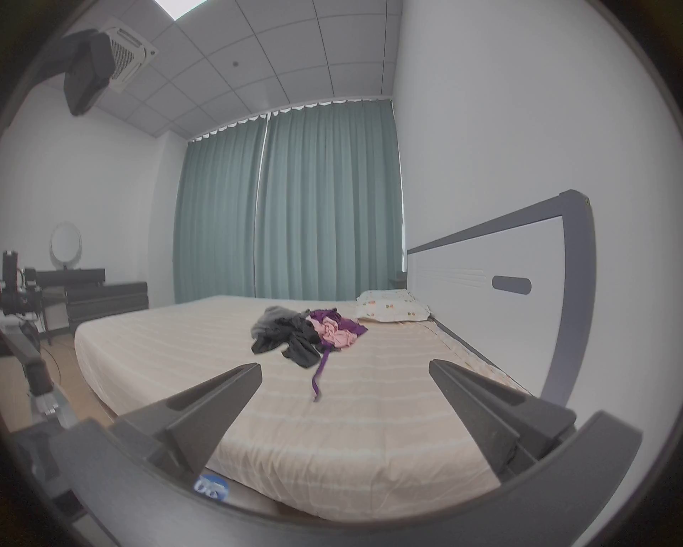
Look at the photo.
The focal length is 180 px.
How much more depth does the point at (x=327, y=339) have than the point at (x=288, y=361) (metres)? Answer: 0.15m more distance.
How much more depth does the point at (x=265, y=146) have than the point at (x=424, y=115) (metres)? Answer: 1.12m more distance.
Tell me the distance from the viewpoint to the point at (x=302, y=135). Answer in metres. Answer: Estimated at 1.97m.
The point at (x=265, y=146) is how far from the point at (x=288, y=361) (metres)? Answer: Close to 2.58m.
Give me the range from the camera to the point at (x=247, y=219). Answer in metres. Answer: 2.09m or so.
Range to the point at (x=388, y=275) (metres)? Answer: It's 1.99m away.
